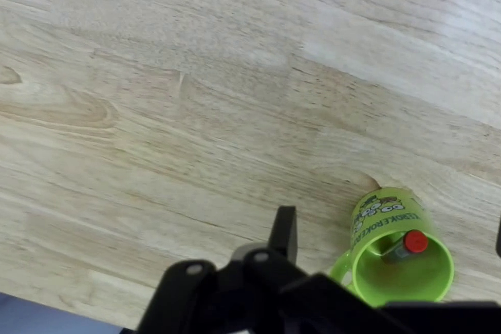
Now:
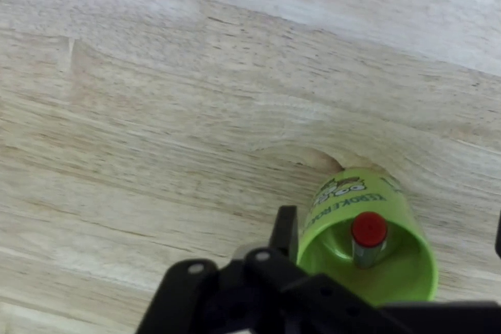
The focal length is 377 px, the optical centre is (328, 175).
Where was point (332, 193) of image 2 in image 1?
[379, 209]
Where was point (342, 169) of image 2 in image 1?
[380, 187]
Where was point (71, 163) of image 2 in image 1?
[167, 166]
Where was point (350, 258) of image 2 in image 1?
[380, 255]
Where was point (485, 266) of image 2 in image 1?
[477, 267]
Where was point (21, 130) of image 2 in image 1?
[130, 138]
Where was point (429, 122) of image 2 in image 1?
[449, 158]
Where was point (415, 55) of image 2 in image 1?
[444, 110]
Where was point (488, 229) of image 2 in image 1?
[483, 240]
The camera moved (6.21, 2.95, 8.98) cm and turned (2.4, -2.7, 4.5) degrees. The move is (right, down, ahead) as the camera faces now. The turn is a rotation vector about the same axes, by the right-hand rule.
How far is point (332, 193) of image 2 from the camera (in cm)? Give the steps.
Match in image 1: (379, 209)
Lens distortion: small
With the camera's turn undone = (379, 209) rotated by (-2.4, 2.7, -4.5) degrees = (401, 220)
Disparity in x = 401 - 332 = 69 px
Pixels from centre = 401 - 328 = 73 px
Depth = (focal length · move right - pixels from centre · move ahead) / disparity = (377 · 6.21 - 73 · 8.98) / 69 = (2341.17 - 655.54) / 69 = 1685.63 / 69 = 24.4 cm
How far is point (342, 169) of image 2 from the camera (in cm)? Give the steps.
Match in image 1: (380, 187)
Lens distortion: small
With the camera's turn undone = (380, 187) rotated by (-2.4, 2.7, -4.5) degrees = (400, 198)
Disparity in x = 400 - 342 = 58 px
Pixels from centre = 400 - 328 = 72 px
Depth = (focal length · move right - pixels from centre · move ahead) / disparity = (377 · 6.21 - 72 · 8.98) / 58 = (2341.17 - 646.56) / 58 = 1694.61 / 58 = 29.2 cm
